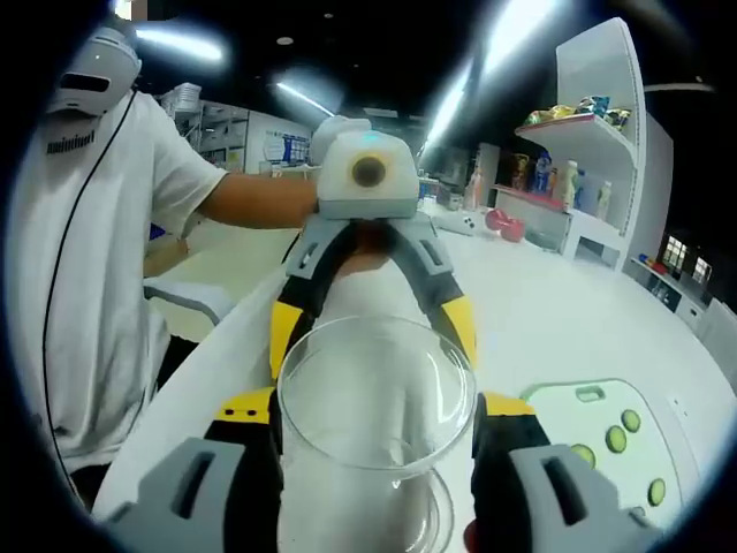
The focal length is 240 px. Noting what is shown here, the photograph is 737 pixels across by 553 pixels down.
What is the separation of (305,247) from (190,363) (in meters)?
0.145

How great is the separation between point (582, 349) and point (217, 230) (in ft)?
12.683

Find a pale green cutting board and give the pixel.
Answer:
(570, 429)

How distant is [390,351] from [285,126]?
6.709 m

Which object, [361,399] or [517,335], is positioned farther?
[517,335]

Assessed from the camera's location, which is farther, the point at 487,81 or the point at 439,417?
the point at 487,81

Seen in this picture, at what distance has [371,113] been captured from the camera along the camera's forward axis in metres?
5.247

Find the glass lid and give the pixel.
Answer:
(374,386)

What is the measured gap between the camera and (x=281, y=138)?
5.085m

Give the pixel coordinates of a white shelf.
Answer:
[587,120]

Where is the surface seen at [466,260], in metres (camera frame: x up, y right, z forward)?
(0.032, 0.164, 0.445)

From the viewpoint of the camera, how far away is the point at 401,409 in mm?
123

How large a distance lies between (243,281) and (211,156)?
3405mm

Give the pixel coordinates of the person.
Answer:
[81,230]

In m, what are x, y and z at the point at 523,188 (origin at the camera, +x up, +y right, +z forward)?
(0.458, 0.730, 1.036)

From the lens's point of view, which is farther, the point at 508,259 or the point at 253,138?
the point at 253,138

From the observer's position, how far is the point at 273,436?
0.069 metres

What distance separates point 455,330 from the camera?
0.139 meters

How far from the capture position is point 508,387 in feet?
0.570

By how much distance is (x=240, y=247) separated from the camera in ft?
8.086

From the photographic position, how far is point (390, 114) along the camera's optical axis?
5.224 metres
